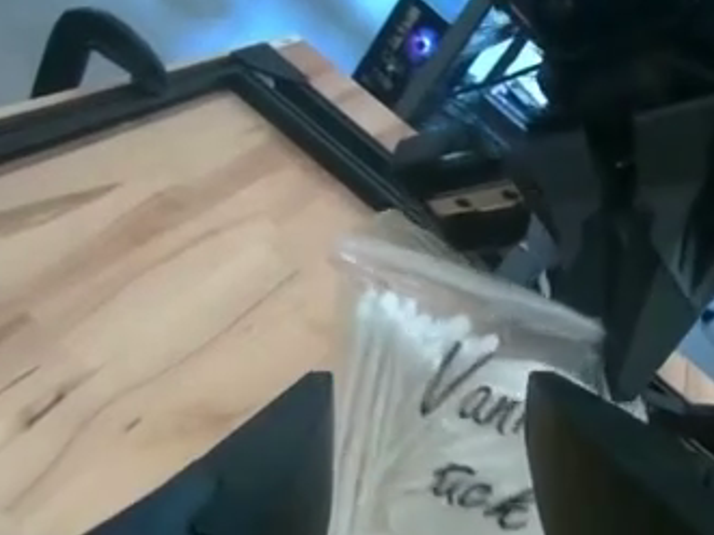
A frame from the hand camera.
Between point (671, 303) and point (59, 46), the one lying at greater depth is point (59, 46).
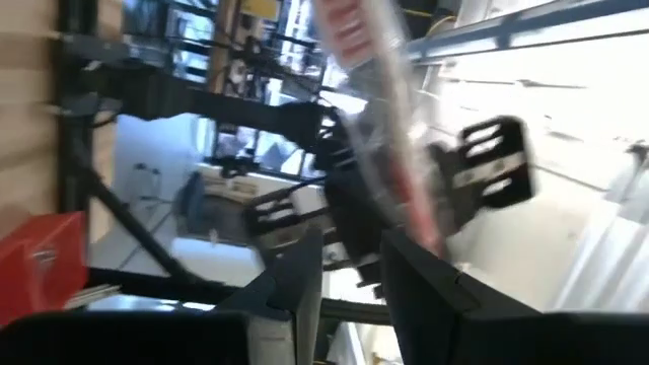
Between point (445, 69) and point (193, 27), the one lying at greater depth is point (445, 69).
